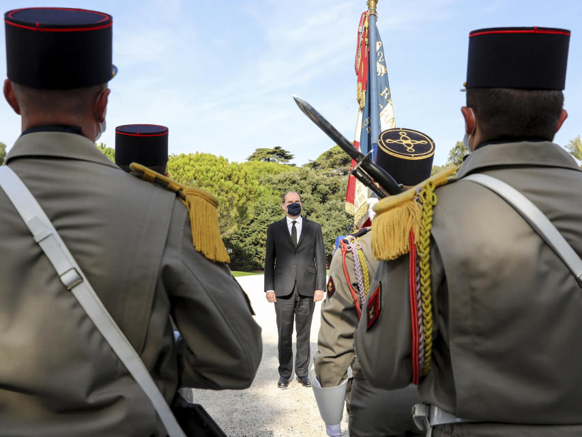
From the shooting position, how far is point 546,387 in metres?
1.52

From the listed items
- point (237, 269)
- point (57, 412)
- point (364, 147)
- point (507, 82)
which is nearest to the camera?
point (57, 412)

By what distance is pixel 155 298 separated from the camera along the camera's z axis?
1.49 metres

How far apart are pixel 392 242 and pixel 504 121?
52 cm

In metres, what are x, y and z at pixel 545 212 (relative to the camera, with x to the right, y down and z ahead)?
(0.75, -0.02, 1.57)

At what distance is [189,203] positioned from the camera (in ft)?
5.37

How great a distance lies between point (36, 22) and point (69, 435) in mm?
1157

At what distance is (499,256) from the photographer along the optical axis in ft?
4.96

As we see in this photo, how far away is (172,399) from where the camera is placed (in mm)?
1654

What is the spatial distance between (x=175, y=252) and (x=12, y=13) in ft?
2.93

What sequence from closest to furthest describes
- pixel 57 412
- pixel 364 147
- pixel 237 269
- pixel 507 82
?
pixel 57 412 < pixel 507 82 < pixel 364 147 < pixel 237 269

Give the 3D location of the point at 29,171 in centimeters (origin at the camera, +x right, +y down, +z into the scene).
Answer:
(-76, -14, 152)

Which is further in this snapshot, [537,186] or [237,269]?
[237,269]

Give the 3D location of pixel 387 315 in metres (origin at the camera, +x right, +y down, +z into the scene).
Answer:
(0.30, 0.30, 1.66)

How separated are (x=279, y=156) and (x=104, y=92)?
51381mm

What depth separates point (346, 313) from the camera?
118 inches

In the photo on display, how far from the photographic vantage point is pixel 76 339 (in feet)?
4.52

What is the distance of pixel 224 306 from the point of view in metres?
1.59

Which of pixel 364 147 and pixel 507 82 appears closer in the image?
pixel 507 82

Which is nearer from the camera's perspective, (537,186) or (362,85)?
(537,186)

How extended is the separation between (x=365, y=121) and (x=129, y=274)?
9.73m

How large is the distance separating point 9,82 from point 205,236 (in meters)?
0.77

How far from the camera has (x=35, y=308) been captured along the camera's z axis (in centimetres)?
138
